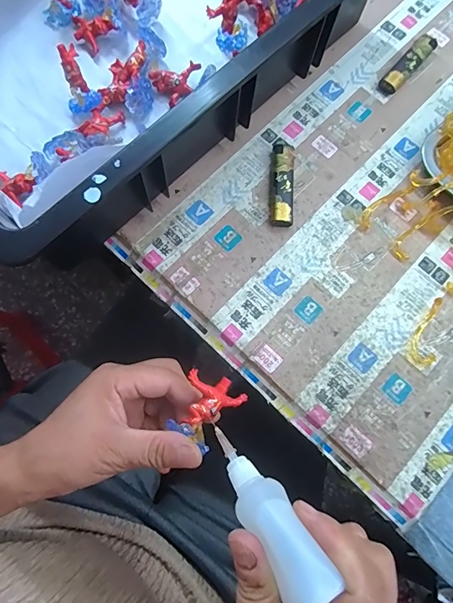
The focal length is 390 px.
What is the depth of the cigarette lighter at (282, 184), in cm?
35.7
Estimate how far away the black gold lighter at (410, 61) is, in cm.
39.8
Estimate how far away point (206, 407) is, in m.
0.26
